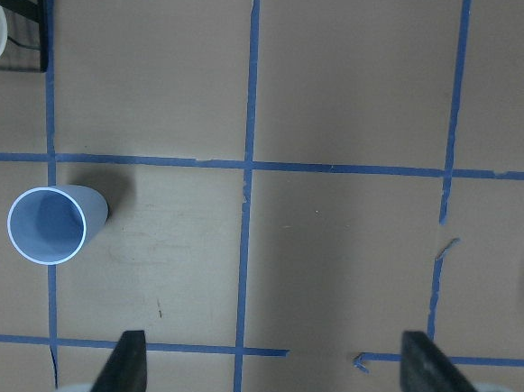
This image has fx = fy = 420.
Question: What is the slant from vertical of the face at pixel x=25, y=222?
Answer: 5 deg

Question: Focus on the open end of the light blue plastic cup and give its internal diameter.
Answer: 0.073 metres

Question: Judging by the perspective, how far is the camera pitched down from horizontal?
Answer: 82 deg

